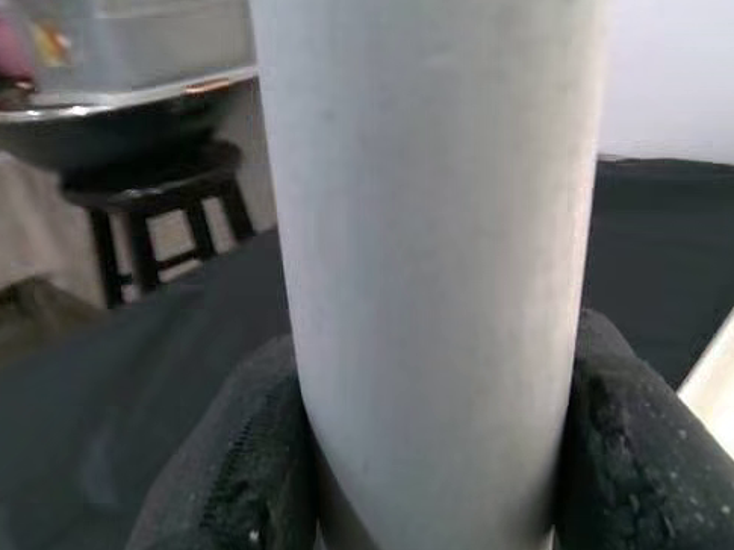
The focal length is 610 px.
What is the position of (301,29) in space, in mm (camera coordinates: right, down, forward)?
(-6, -22, 55)

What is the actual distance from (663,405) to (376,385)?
3.2cm

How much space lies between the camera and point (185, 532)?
2.30 inches

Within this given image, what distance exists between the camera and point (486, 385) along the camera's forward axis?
0.06 meters

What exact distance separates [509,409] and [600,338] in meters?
0.02

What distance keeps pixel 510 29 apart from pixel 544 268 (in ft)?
0.07

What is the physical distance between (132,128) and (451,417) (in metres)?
0.86

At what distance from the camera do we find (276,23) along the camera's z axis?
57 millimetres

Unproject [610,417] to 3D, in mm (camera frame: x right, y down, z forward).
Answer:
(26, 15, 66)

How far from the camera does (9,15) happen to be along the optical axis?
0.88 m

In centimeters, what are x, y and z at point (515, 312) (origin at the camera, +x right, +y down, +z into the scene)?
(1.5, 0.4, 6.0)

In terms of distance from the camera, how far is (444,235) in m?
0.06

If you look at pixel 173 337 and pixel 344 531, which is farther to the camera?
pixel 173 337

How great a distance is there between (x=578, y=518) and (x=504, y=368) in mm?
24

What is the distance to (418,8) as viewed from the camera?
51mm

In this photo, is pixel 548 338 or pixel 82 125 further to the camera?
pixel 82 125

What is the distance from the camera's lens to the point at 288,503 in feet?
0.22

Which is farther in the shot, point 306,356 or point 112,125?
point 112,125

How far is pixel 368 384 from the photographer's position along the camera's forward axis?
0.06 metres

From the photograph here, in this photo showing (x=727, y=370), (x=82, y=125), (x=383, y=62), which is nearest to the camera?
(x=383, y=62)

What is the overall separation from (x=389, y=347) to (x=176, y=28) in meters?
0.86

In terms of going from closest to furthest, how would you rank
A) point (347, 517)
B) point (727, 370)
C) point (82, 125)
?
point (347, 517) < point (727, 370) < point (82, 125)

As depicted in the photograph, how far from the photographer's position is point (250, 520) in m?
0.06
